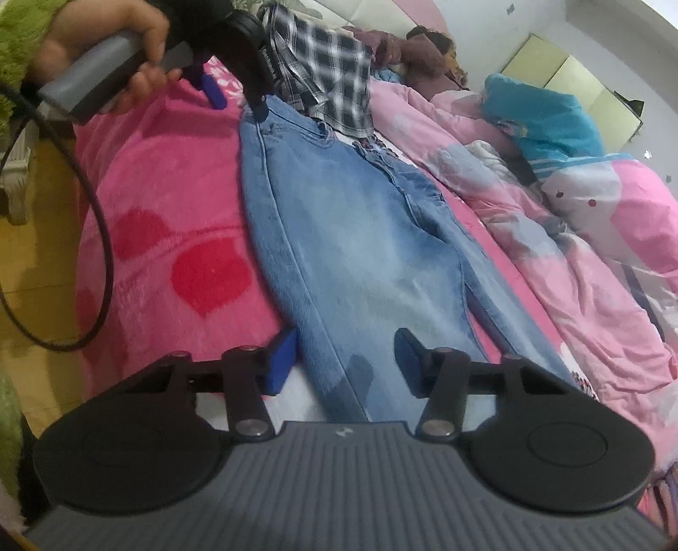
Judging by eye, the spot at (531,292) is 54.5 centimeters from the camera.
The spot at (431,241) and the spot at (531,292) sit about 36.2 centimeters from each other.
The estimated depth of the spot at (383,402) from the camera is 16.0 centimeters.
The camera is separated from the spot at (519,37) by 165.1 centimeters.
Along the camera's viewing axis, the spot at (262,182) is 23.9 centimeters out.
Of the spot at (431,241) and the spot at (306,65), the one with the larger depth is the spot at (306,65).
The distance separating the spot at (519,37) and the spot at (262,182) is roughly 254.5 centimeters.
The image puts the spot at (434,280) at a depth of 27.5 centimeters.
